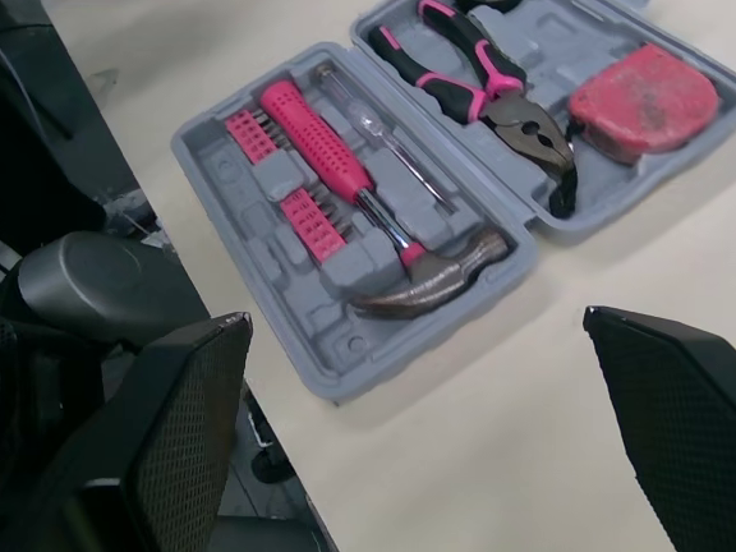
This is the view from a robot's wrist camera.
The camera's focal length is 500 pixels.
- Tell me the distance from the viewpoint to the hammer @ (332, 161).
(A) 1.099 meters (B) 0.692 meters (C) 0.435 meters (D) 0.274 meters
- (D) 0.274 meters
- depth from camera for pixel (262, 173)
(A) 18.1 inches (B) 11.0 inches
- (B) 11.0 inches
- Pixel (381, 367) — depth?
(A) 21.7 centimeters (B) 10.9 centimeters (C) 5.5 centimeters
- (A) 21.7 centimeters
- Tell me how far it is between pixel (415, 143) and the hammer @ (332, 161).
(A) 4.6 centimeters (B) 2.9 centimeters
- (A) 4.6 centimeters
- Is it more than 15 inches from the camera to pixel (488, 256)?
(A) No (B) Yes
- (A) No
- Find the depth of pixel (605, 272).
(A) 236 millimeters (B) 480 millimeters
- (A) 236 millimeters
